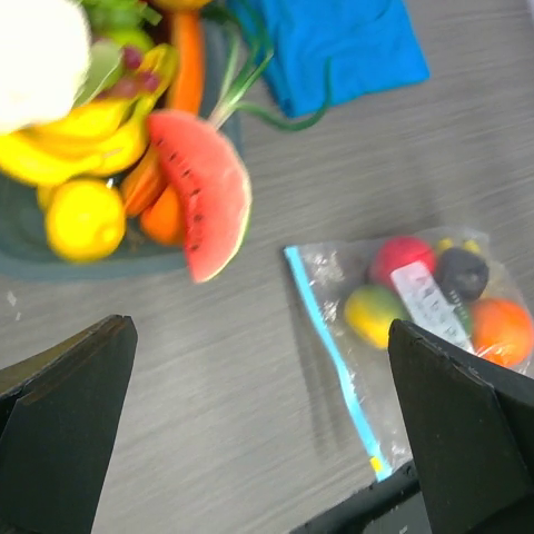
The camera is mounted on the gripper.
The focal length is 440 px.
depth of the yellow fruit at (x=85, y=219):
37 cm
the yellow fruit at (x=85, y=219)_width:
7 cm
